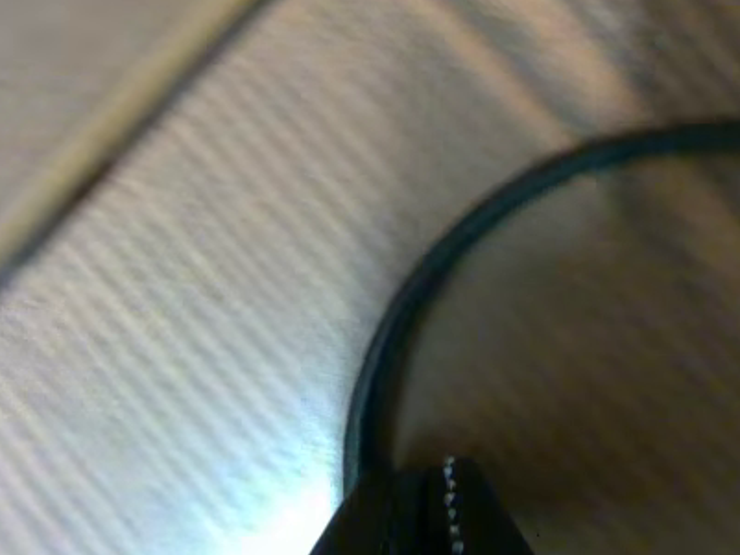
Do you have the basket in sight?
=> No
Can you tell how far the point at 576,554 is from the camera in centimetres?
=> 9.6 cm
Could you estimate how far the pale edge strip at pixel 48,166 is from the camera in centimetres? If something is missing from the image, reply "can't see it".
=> 12.3 cm
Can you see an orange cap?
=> No
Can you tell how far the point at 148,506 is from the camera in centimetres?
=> 11.9 cm
